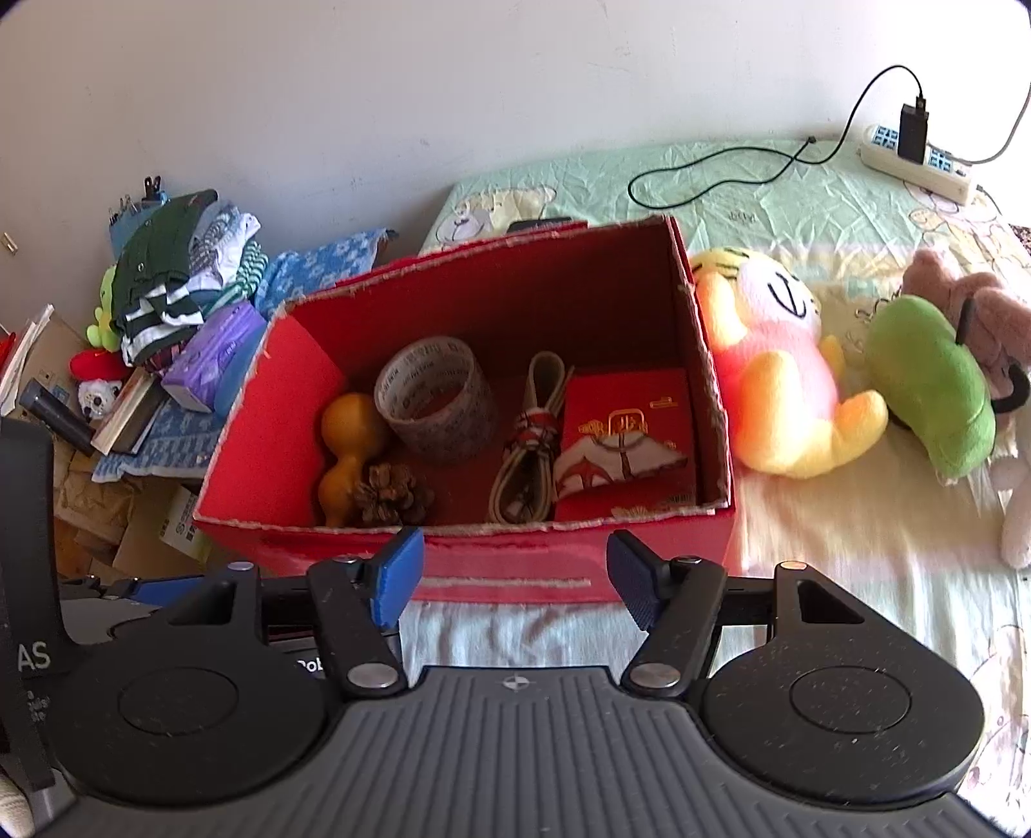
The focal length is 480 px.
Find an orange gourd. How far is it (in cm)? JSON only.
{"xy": [348, 445], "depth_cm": 34.8}
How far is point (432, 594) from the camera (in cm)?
27.9
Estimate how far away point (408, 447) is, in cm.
37.6
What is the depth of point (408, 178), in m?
0.66
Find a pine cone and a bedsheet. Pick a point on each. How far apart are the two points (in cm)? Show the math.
Pine cone: at (390, 494), depth ≈ 30.6 cm
Bedsheet: at (838, 516), depth ≈ 24.8 cm
Difference across the image ≈ 28.4 cm
Depth difference = 30.6 - 24.8 = 5.8 cm
Total distance = √(difference across the image² + depth difference²) = √(28.4² + 5.8²) = 29.0 cm
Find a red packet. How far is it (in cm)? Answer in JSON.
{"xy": [626, 445], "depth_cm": 25.5}
